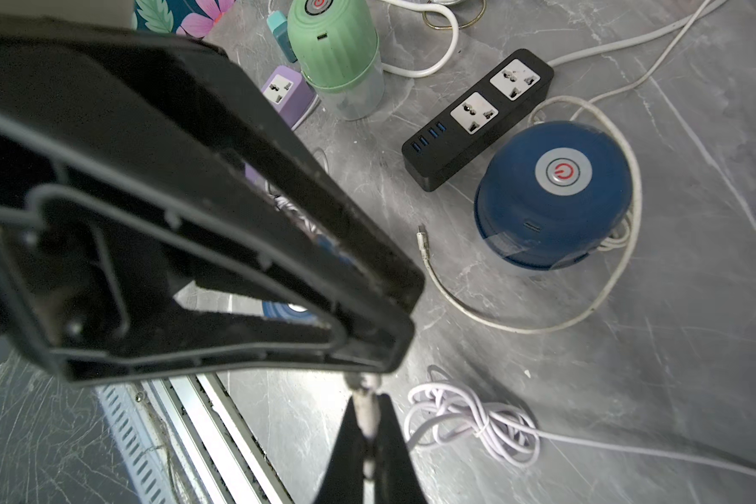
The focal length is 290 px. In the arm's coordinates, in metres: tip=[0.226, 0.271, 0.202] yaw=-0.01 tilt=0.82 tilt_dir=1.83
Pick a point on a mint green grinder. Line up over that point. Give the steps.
Mint green grinder: pixel (332, 32)
Going straight down, the gripper lands at: (417, 373)
Offset right in the image ≈ -0.050 m
Offset up in the image ≈ 0.274 m
Image right, in the arm's axes = (cos(yaw), sin(yaw)) = (cos(-0.01), sin(-0.01)) = (1.000, -0.010)
Image up, in the arm's axes = (-sin(yaw), cos(yaw)) = (0.010, 1.000)
Move = offset right × image right + offset up × image up = -0.050 × (1.000, -0.010) + 0.274 × (0.010, 1.000) = (-0.047, 0.275) m
Goal = tip + move = (0.226, 0.271) + (-0.047, 0.275) = (0.179, 0.546) m
Distance to move = √((-0.047)² + 0.275²) = 0.279 m
Lined up before the move (within 0.02 m)? 0.279 ≥ 0.02, so no
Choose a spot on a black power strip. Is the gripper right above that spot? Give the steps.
Black power strip: pixel (494, 105)
Going straight down, the gripper lands at: (417, 373)
Offset right in the image ≈ 0.091 m
Offset up in the image ≈ 0.234 m
Image right, in the arm's axes = (cos(yaw), sin(yaw)) = (cos(-0.01), sin(-0.01)) = (1.000, -0.010)
Image up, in the arm's axes = (-sin(yaw), cos(yaw)) = (0.010, 1.000)
Move = offset right × image right + offset up × image up = 0.091 × (1.000, -0.010) + 0.234 × (0.010, 1.000) = (0.093, 0.233) m
Goal = tip + move = (0.226, 0.271) + (0.093, 0.233) = (0.319, 0.504) m
Distance to move = √(0.093² + 0.233²) = 0.251 m
Lined up (within 0.02 m)? 0.251 ≥ 0.02, so no
